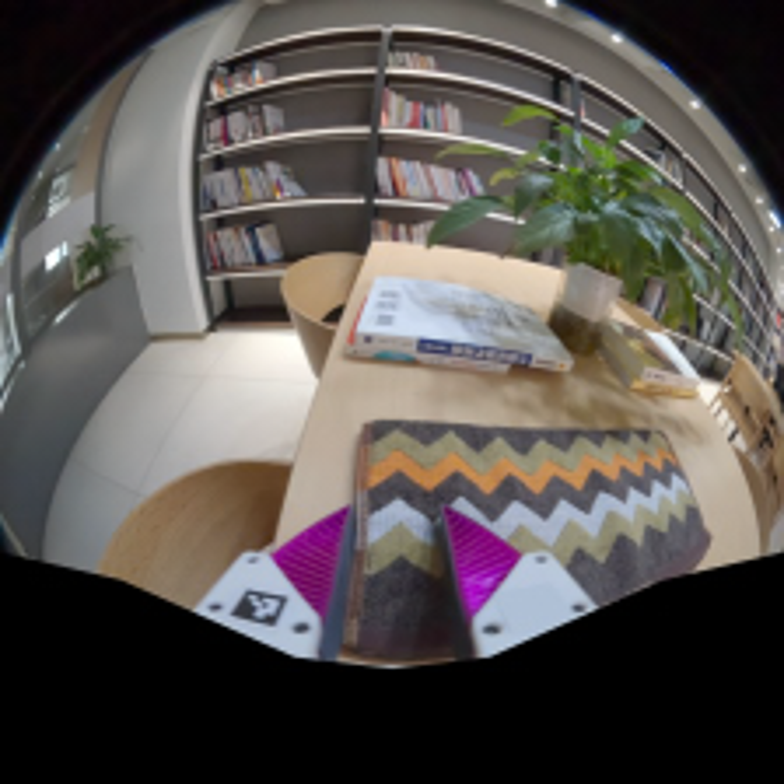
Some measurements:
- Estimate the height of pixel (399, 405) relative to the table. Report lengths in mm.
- 0 mm
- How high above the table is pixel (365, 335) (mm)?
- 31 mm
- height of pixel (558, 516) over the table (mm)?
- 16 mm
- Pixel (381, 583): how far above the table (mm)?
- 15 mm
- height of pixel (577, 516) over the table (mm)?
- 16 mm
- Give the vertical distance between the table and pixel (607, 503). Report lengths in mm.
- 17 mm
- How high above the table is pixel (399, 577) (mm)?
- 15 mm
